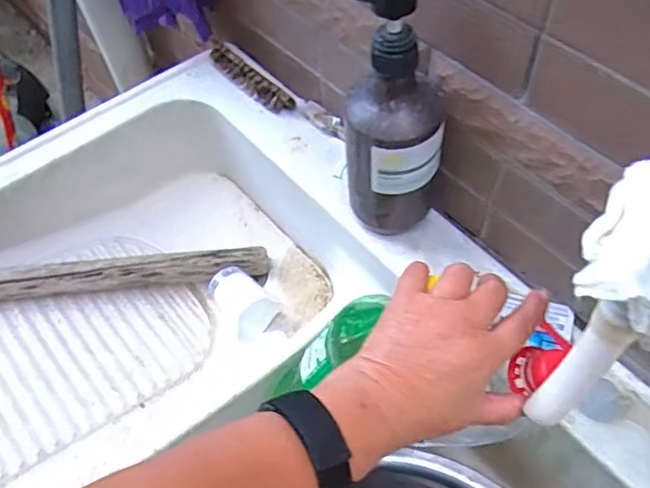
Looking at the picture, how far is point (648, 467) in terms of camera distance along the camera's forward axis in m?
0.472

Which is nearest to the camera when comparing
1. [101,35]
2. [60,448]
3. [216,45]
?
[60,448]

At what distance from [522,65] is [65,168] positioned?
1.676ft

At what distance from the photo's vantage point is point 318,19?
1.878 ft

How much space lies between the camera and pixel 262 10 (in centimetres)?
66.2

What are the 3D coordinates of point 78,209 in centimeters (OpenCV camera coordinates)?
(-29.8, -4.1, 71.0)

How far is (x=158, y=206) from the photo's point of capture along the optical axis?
765 mm

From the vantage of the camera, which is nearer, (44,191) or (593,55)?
(593,55)

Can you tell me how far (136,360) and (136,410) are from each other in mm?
58

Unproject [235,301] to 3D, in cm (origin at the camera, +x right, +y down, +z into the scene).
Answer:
(-10.2, 6.5, 66.5)

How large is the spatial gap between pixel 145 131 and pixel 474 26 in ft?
1.449

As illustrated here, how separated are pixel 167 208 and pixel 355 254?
281mm

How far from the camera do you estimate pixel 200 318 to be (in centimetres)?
68.3

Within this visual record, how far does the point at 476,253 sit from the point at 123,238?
0.429 meters

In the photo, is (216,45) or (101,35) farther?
(101,35)

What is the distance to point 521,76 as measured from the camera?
1.381ft

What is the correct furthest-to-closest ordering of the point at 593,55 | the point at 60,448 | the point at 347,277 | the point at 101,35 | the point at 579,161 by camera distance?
the point at 101,35 > the point at 347,277 > the point at 60,448 > the point at 579,161 > the point at 593,55

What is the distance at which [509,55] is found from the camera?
41.7 cm

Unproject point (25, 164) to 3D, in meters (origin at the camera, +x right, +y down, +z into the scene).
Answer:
(-0.333, -0.088, 0.652)

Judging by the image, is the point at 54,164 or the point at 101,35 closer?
the point at 54,164

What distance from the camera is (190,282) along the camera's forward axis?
707mm

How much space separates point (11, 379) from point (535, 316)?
49.8 centimetres

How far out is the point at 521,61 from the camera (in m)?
0.412
